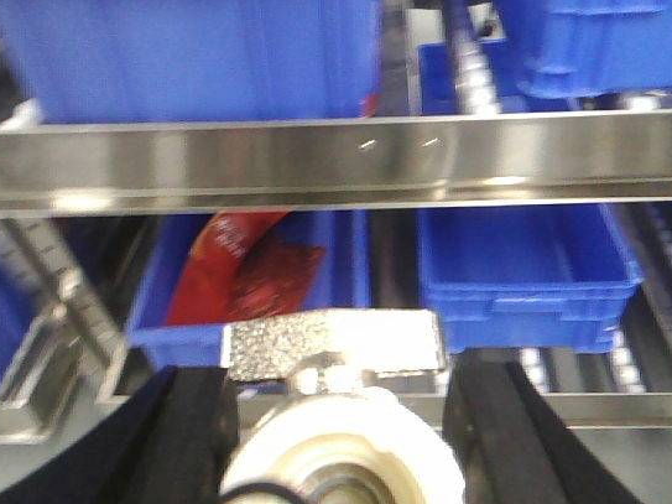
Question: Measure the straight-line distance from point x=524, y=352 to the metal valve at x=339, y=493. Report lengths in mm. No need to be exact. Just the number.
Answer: 942

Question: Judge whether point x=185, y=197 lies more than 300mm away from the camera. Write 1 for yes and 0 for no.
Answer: 1

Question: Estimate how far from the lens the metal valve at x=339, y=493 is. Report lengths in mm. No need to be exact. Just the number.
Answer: 108

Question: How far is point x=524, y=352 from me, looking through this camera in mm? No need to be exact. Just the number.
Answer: 993

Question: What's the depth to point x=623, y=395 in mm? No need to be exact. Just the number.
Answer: 991

